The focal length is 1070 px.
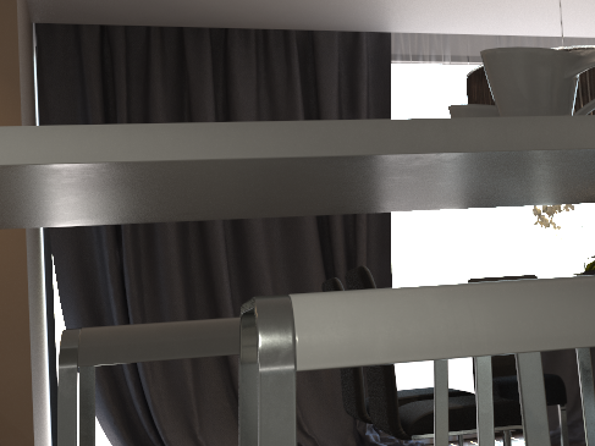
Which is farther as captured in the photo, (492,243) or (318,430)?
(492,243)

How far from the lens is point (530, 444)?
48.4 inches

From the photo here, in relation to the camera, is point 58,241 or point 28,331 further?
point 58,241

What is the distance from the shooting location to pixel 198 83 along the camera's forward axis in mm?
6376

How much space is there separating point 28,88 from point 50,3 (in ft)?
1.80

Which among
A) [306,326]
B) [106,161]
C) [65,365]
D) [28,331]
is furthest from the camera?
[28,331]

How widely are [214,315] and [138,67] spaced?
58.7 inches

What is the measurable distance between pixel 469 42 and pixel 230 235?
205 cm

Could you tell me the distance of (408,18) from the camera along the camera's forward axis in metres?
6.15

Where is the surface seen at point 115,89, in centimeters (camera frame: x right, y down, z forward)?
(-100, -75, 633)

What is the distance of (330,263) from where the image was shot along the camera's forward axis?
21.8ft

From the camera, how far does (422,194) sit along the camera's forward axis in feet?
5.31

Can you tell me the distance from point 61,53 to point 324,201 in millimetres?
5015

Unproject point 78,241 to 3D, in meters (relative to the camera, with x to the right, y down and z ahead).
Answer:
(-1.20, 0.10, 6.33)

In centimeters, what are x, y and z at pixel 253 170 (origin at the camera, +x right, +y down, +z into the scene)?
(-5, -6, 129)

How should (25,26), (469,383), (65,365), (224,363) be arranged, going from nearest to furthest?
1. (65,365)
2. (25,26)
3. (224,363)
4. (469,383)

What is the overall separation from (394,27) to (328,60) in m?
0.48

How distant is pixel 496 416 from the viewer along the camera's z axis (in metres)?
3.44

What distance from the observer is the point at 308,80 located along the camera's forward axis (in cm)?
666

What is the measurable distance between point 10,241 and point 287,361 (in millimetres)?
3926

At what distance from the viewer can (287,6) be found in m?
5.87

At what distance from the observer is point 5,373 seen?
15.0ft

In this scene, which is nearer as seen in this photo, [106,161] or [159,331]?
[106,161]
